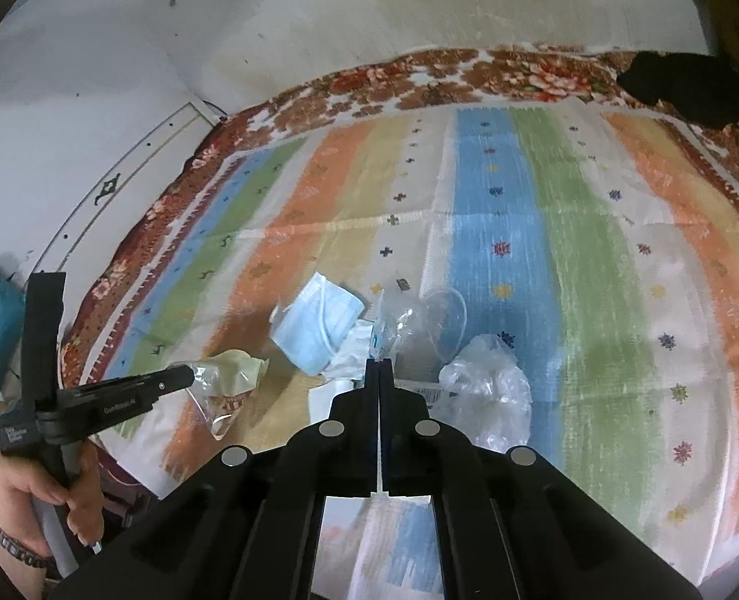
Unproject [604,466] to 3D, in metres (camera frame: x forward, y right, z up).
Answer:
(0.169, 0.189, -0.137)

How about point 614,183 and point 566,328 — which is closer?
point 566,328

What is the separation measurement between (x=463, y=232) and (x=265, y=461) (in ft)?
1.158

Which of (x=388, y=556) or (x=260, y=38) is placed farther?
(x=260, y=38)

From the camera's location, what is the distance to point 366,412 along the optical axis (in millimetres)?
89

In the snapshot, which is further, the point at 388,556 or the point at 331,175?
the point at 331,175

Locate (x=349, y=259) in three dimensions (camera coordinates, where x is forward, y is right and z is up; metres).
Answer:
(0.404, -0.026, 0.054)

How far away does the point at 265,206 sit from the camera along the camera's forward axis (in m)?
0.579

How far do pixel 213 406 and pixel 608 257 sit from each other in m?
0.440

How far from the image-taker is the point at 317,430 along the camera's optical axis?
8.0 centimetres

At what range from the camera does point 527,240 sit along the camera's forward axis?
12.89 inches

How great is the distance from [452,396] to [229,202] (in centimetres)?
67.9

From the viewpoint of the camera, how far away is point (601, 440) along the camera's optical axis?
18.3 cm

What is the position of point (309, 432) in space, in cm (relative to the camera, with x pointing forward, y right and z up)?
(7.9, -1.7, -3.7)

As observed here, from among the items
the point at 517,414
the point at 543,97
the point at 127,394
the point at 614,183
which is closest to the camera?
the point at 127,394

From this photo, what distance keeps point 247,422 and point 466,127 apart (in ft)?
2.042

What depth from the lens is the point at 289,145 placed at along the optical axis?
0.748 meters

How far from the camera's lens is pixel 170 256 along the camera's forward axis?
61.8cm

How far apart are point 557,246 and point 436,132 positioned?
0.374m

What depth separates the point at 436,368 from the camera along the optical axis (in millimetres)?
274

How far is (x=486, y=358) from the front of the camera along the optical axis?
0.208 meters

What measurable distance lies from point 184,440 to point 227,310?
200 millimetres

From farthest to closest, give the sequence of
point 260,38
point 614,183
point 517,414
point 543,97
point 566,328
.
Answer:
point 260,38
point 543,97
point 614,183
point 566,328
point 517,414
